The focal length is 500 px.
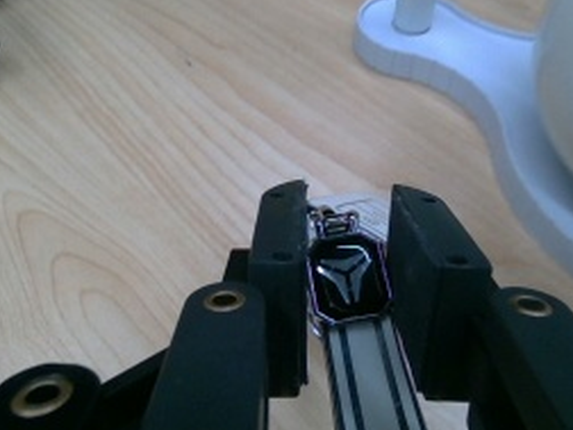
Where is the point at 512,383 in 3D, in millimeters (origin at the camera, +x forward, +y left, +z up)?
(60, -28, -21)

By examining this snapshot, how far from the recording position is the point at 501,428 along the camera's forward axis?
2.55 inches

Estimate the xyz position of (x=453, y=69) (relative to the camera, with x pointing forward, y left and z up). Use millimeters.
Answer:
(231, -80, 70)

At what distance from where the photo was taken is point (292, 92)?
247 millimetres

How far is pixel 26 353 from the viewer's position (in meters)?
0.18

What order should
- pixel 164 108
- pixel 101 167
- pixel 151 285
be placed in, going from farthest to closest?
pixel 164 108, pixel 101 167, pixel 151 285

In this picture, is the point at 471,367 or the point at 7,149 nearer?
the point at 471,367

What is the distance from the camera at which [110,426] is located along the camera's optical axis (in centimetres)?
6.3

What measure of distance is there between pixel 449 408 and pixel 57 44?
0.27 m

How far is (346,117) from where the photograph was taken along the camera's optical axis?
0.772 ft

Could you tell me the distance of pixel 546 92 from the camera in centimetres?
15.9

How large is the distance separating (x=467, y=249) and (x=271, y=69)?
0.20 m

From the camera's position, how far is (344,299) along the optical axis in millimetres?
96

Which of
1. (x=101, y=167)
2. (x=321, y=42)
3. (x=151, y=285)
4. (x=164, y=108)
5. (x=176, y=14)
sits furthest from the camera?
(x=176, y=14)

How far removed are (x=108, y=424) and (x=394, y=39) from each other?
23.0 centimetres

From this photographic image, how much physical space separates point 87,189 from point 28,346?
0.07 metres

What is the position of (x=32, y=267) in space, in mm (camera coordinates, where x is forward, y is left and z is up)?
(196, 98, -20)

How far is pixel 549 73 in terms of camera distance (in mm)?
156

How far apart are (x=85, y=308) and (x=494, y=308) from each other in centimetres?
15.6

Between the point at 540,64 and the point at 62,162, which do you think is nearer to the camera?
the point at 540,64

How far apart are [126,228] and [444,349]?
0.512ft

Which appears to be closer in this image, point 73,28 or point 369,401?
point 369,401

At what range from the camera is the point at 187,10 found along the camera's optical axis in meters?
0.29
